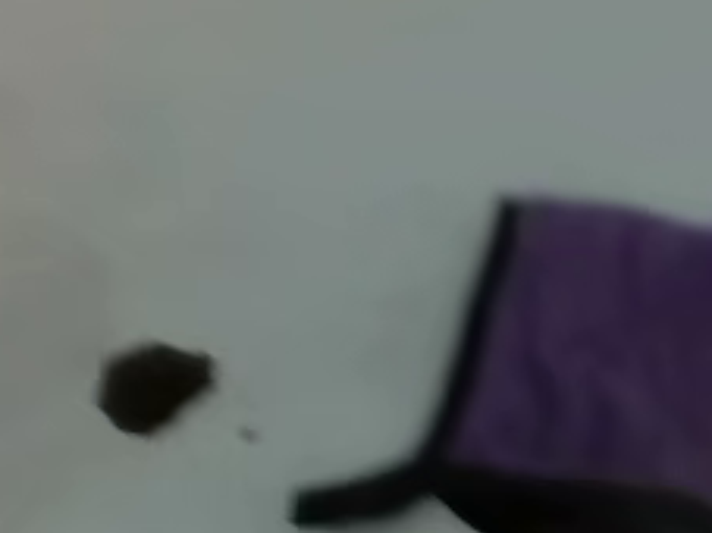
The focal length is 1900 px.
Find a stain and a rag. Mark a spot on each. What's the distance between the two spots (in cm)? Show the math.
Stain: at (152, 384), depth: about 62.2 cm
Rag: at (628, 390), depth: about 58.6 cm
Gap in the image plane: about 15.4 cm
Depth gap = 62.2 - 58.6 = 3.6 cm
Total distance = sqrt(gap in the image plane^2 + depth gap^2) = sqrt(15.4^2 + 3.6^2) = 15.8 cm
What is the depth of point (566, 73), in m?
0.682
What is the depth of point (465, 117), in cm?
67.4
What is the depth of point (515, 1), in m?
0.702
